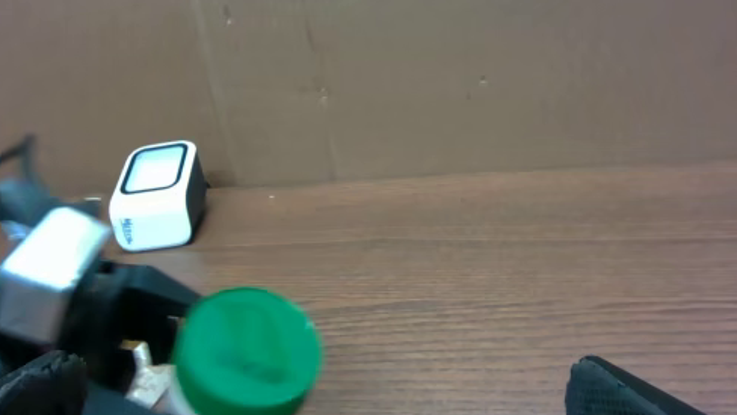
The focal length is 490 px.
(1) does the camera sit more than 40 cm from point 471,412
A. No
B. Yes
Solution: A
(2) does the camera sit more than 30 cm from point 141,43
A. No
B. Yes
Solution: B
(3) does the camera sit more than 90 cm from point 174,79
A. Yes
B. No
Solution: B
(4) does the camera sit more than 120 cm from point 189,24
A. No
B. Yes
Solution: A
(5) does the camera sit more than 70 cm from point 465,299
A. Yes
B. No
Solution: B
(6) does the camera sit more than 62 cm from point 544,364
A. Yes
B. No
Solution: B
